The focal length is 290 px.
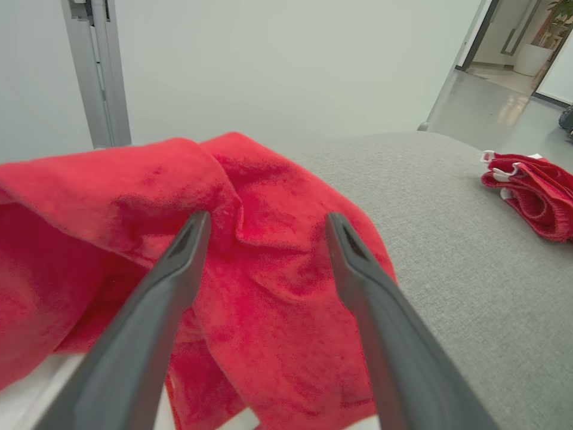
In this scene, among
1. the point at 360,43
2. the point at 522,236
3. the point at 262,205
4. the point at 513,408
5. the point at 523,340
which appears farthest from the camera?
the point at 360,43

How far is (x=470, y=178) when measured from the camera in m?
0.449

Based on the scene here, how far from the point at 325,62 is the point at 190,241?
730mm

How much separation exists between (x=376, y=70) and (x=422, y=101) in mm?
268

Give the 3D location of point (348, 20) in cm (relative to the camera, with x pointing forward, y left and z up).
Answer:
(66.3, -14.4, 44.8)

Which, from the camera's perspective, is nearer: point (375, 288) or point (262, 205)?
point (375, 288)

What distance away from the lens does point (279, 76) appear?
2.154ft

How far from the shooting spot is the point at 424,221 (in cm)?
32.4

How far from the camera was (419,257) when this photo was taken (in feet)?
0.900

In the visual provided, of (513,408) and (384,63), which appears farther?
(384,63)

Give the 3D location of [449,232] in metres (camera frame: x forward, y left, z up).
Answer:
(0.319, -0.169, -0.017)

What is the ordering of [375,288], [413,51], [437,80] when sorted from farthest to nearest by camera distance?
[437,80]
[413,51]
[375,288]

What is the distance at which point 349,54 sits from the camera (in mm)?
719

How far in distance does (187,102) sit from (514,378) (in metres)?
0.629

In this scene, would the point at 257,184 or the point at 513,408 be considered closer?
the point at 257,184

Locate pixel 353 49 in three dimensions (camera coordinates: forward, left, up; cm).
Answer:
(71.6, -16.4, 40.9)

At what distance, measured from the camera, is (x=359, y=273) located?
82mm

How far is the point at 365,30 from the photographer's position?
0.702 meters

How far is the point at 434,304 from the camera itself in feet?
0.776

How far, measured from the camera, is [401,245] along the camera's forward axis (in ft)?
0.926

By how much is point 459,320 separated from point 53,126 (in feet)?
2.167

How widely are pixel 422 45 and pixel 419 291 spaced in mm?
840

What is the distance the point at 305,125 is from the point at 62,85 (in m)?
0.549
